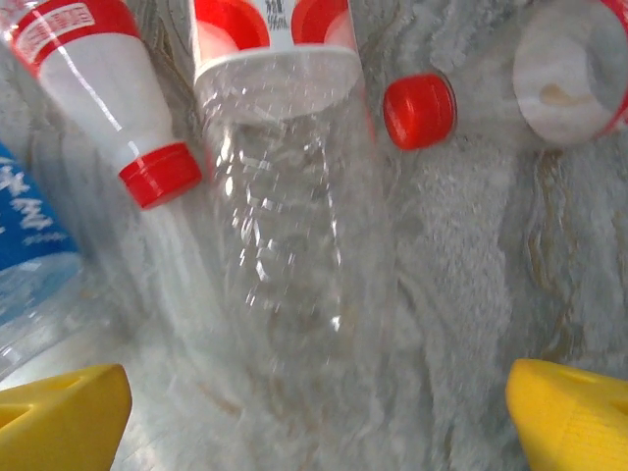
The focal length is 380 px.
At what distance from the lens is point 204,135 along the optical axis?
0.134m

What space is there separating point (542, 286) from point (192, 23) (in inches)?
7.91

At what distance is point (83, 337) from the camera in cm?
16.8

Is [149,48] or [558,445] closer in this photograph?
[558,445]

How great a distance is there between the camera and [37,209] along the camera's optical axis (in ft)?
0.445

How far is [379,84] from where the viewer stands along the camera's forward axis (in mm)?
194

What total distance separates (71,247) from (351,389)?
0.135 meters

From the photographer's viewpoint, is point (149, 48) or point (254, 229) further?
point (149, 48)

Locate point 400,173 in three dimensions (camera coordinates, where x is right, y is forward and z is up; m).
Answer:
(0.043, 0.192, 0.031)

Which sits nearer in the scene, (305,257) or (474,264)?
(305,257)

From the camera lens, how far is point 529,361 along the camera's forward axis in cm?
8.7

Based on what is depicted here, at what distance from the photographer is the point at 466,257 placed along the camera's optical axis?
0.194 m

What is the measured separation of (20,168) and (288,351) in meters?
0.132

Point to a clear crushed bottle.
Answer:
[285, 226]

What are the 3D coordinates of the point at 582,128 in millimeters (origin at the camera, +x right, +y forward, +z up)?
(117, 165, 47)

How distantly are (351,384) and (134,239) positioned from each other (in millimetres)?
121

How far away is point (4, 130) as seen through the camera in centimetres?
17.0

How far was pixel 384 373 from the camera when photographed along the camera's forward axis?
0.185m
